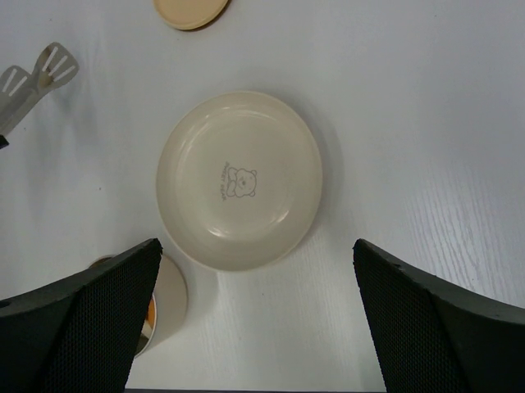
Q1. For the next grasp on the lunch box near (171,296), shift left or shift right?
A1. The answer is left.

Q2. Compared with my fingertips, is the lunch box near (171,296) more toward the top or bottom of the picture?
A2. The lunch box near (171,296) is closer to the bottom edge than the fingertips.

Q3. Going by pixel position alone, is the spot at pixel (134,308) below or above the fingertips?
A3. The spot at pixel (134,308) appears below the fingertips in the photo.

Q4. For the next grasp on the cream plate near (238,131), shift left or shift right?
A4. The answer is left.

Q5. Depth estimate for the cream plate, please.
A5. 37.0 cm from the camera.

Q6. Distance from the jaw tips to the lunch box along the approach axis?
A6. 6.5 cm more.

